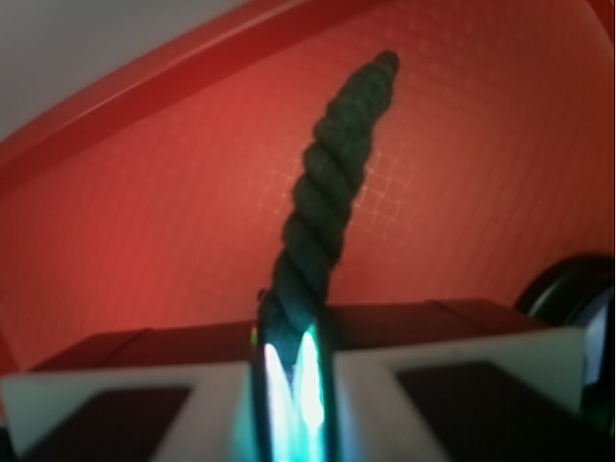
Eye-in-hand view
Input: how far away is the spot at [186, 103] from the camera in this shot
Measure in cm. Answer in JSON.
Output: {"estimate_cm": 14.0}
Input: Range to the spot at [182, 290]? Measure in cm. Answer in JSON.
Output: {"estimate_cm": 14.8}
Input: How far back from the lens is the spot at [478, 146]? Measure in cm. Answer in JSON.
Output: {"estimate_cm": 13.6}
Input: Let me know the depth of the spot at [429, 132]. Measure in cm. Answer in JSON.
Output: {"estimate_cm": 13.6}
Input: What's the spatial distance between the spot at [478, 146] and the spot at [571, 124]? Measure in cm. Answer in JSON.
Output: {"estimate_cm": 4.6}
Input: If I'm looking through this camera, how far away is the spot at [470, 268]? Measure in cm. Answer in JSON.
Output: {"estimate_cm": 14.0}
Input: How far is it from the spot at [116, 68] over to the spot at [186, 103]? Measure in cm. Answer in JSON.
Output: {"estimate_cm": 3.5}
